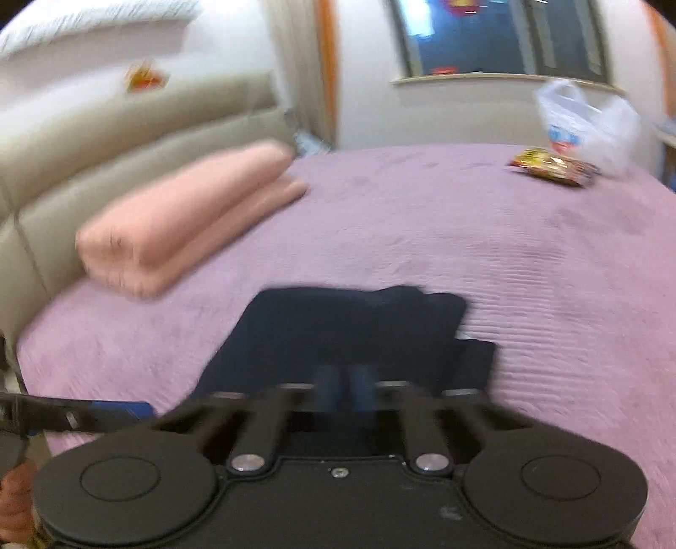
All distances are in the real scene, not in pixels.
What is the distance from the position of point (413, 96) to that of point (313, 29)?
0.860 meters

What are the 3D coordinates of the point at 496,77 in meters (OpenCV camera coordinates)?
(0.985, -1.362, 1.453)

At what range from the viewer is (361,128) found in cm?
205.6

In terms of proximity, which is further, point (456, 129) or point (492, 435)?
point (456, 129)

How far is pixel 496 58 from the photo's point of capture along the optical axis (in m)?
1.432

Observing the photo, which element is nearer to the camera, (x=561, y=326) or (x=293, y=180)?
(x=561, y=326)

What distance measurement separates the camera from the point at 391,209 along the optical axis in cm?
70.2

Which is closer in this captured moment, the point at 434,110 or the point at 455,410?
the point at 455,410

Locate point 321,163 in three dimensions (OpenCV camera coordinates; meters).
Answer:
(-0.087, -0.609, 1.384)

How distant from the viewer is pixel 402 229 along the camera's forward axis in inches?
23.54

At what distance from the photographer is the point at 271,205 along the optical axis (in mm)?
840

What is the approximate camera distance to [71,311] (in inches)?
25.31

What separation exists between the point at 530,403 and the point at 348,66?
2.325 meters

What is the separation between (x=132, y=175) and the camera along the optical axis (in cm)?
94.2

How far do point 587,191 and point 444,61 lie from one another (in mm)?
1612

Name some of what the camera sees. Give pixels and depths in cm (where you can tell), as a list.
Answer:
- dark navy garment (351, 325)
- white plastic bag (587, 123)
- folded pink blanket (182, 220): 62.4 cm
- purple bedspread (528, 262): 41.9 cm
- beige headboard (85, 135)
- snack packet (554, 167): 67.0 cm

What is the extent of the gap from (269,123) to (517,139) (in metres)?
1.541

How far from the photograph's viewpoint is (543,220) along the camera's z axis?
521 millimetres
